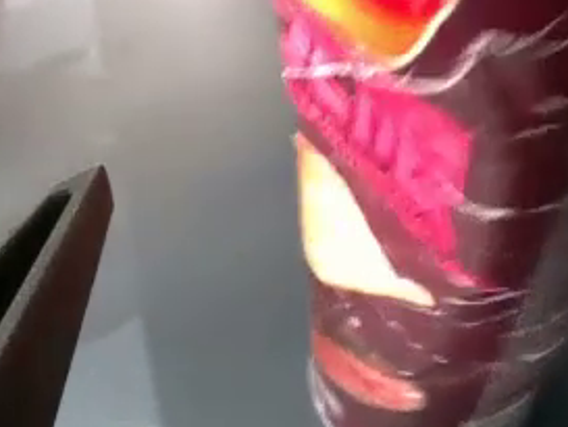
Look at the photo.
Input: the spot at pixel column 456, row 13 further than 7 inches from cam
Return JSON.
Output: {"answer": false}
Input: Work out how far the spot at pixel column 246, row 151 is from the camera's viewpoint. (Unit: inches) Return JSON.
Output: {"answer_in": 11.9}
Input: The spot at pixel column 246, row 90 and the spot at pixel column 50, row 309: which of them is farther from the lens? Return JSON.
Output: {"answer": "spot at pixel column 246, row 90"}
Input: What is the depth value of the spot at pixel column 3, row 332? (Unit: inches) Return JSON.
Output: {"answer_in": 3.4}
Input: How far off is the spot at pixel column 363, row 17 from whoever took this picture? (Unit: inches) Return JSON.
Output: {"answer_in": 3.4}
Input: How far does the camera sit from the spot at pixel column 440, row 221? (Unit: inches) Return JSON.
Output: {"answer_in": 4.1}
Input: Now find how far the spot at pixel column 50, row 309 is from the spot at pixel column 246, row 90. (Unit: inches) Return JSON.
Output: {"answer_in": 9.5}
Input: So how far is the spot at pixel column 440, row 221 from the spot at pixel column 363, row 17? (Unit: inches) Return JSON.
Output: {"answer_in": 1.4}
